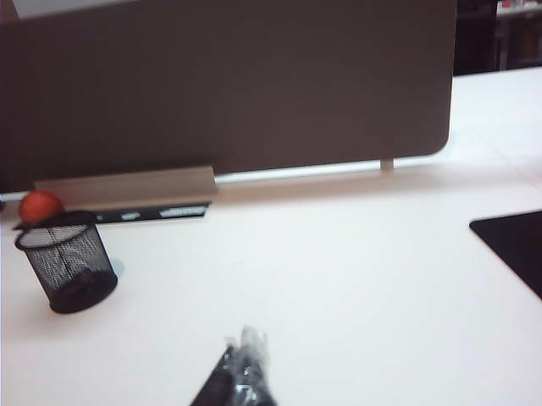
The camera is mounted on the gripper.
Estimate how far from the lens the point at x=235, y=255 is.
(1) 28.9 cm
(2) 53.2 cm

(2) 53.2 cm

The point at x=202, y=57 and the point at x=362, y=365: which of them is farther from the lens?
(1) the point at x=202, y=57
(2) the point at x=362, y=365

(1) the point at x=202, y=57

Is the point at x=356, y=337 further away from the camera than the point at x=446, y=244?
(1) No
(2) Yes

(1) No

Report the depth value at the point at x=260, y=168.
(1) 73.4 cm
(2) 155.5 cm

(1) 73.4 cm

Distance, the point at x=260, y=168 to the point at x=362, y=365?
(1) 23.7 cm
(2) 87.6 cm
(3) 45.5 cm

(3) 45.5 cm

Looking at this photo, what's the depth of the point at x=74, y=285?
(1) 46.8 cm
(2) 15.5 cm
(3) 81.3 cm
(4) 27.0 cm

(1) 46.8 cm

